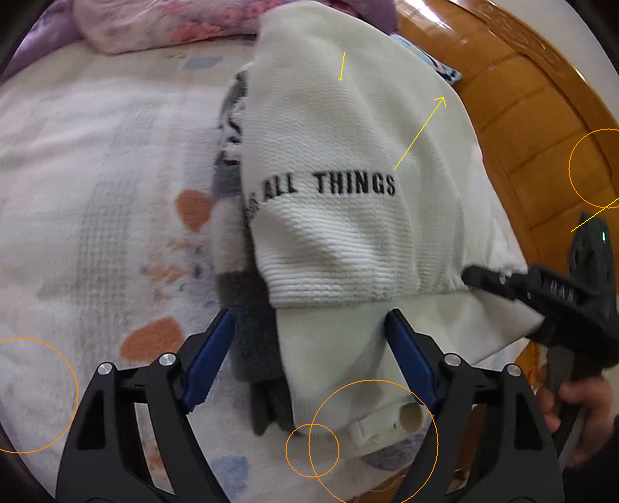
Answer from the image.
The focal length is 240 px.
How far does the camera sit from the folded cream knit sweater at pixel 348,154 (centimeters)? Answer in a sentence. I'd say 10.4 cm.
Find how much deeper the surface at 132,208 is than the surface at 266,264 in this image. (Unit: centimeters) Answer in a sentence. Depth difference is 7.1 cm.
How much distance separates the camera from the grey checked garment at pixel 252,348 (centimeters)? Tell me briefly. 13.6 cm.
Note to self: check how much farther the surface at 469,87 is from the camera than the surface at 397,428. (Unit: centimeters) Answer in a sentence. It's 42.2 cm farther away.
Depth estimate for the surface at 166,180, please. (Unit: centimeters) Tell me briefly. 19.8 cm.
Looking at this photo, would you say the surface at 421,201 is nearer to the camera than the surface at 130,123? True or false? true
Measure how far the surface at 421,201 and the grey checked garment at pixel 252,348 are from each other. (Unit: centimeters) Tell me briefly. About 13.7 cm.
